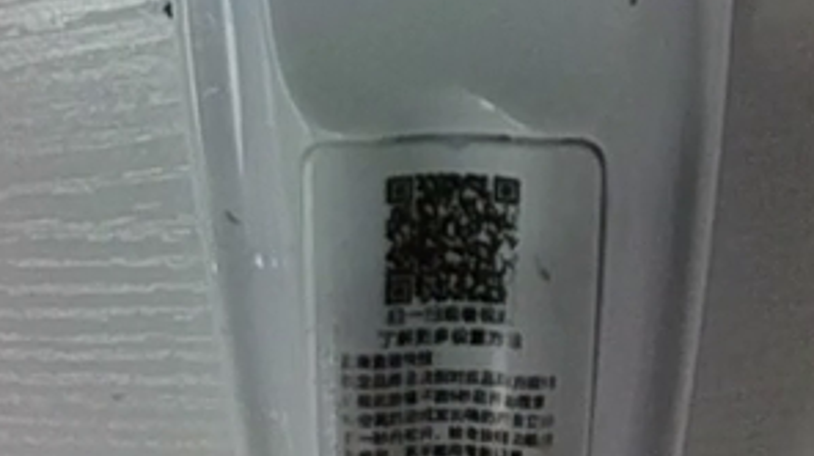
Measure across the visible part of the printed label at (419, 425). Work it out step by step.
Physical size ≈ 2.3 cm
Edges: (323, 425), (587, 425)
Apparent size = 587 - 323 = 264 px
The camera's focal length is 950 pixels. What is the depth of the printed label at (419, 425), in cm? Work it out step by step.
Distance = focal length × physical size / apparent size = 950 × 2.3 / 264 = 8.3 cm
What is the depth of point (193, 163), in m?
0.100
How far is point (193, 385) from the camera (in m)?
0.112
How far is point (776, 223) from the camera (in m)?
0.102
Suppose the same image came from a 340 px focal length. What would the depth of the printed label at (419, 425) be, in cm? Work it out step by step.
Distance = focal length × physical size / apparent size = 340 × 2.3 / 264 = 3.0 cm
